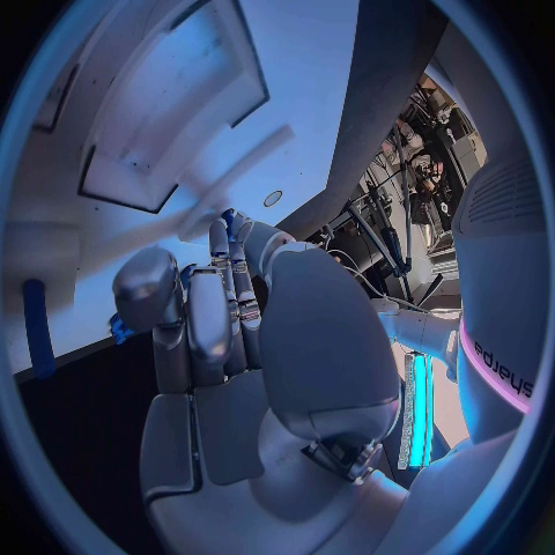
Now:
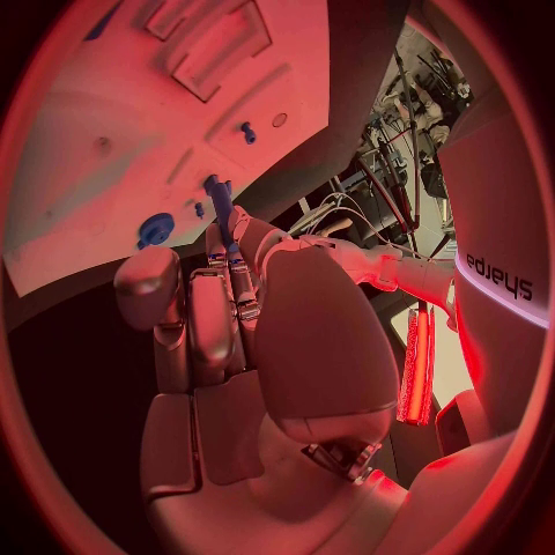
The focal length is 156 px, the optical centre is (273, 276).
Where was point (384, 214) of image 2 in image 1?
[372, 251]
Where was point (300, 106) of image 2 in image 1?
[298, 178]
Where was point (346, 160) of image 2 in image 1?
[337, 210]
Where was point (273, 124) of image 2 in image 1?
[265, 203]
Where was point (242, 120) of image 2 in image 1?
[224, 209]
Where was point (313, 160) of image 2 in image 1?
[306, 220]
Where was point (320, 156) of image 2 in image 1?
[313, 215]
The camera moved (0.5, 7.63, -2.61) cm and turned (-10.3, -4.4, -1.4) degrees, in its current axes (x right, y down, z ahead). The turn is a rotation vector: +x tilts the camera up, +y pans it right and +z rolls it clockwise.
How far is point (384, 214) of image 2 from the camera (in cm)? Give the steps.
In image 1: (372, 251)
Lens distortion: too large to triangulate
Depth by eye ≈ 122.6 cm
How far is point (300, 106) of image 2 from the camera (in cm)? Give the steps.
In image 1: (298, 178)
Lens distortion: too large to triangulate
Depth by eye ≈ 16.9 cm
